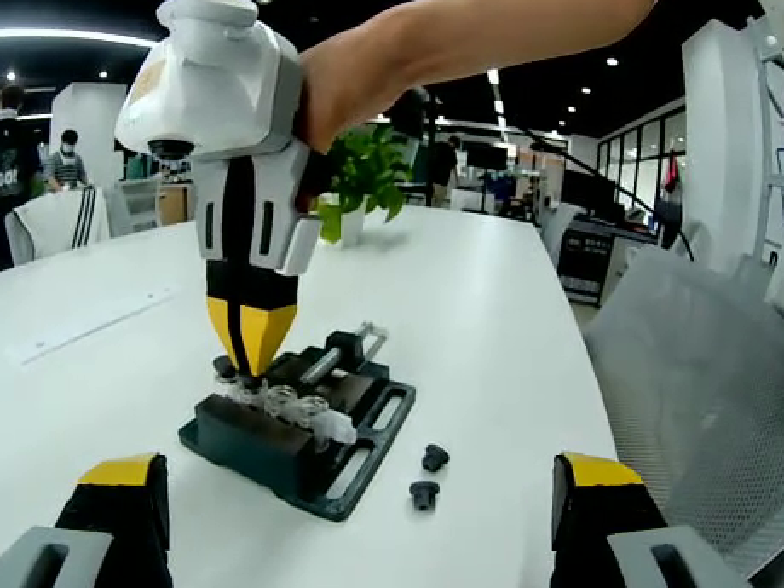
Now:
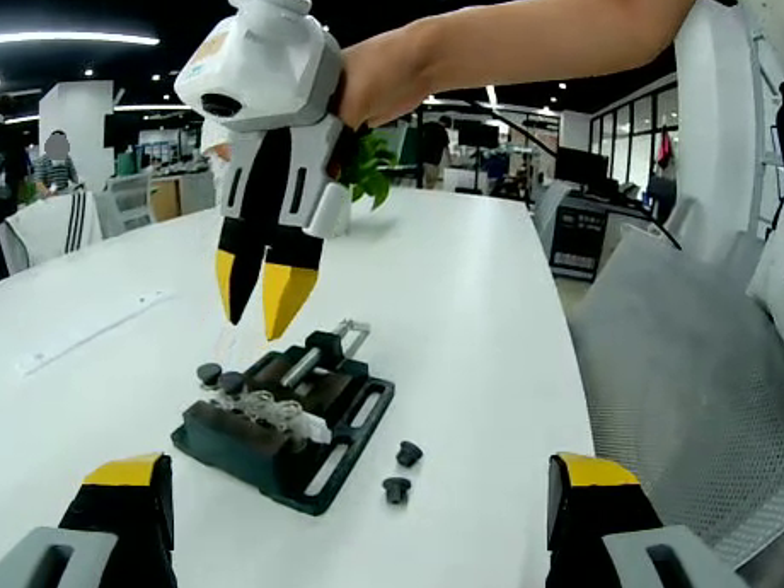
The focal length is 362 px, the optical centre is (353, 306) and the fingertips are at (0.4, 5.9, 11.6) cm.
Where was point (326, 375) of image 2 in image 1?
[345, 377]
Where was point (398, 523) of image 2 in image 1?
[424, 528]
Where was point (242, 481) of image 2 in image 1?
[256, 482]
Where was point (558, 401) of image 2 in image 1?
[578, 407]
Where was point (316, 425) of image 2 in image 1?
[341, 423]
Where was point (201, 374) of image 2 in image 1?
[218, 365]
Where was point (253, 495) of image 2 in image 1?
[267, 496]
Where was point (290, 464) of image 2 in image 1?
[310, 465]
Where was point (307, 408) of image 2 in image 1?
[332, 405]
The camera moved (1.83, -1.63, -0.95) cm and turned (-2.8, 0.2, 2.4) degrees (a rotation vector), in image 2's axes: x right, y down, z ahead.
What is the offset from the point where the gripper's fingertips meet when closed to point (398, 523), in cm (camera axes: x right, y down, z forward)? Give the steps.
Same point in image 1: (424, 528)
Lens distortion: too large to triangulate
Depth ~ 19.7 cm
Right of the camera ~ 2.9 cm
Down from the camera ~ 13.6 cm
From the fingertips = (right, down, depth) - fingertips = (2.9, 13.6, 19.7) - (0.4, 5.9, 11.6) = (2.5, 7.7, 8.1) cm
Between the fingers? no
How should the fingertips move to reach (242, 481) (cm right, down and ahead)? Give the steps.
Same point in image 1: (256, 482)
Lens distortion: too large to triangulate
Depth ~ 22.4 cm
Right of the camera ~ -7.7 cm
Down from the camera ~ 12.2 cm
From the fingertips = (right, down, depth) - fingertips = (-7.7, 12.2, 22.4) - (0.4, 5.9, 11.6) = (-8.1, 6.3, 10.8) cm
Between the fingers? no
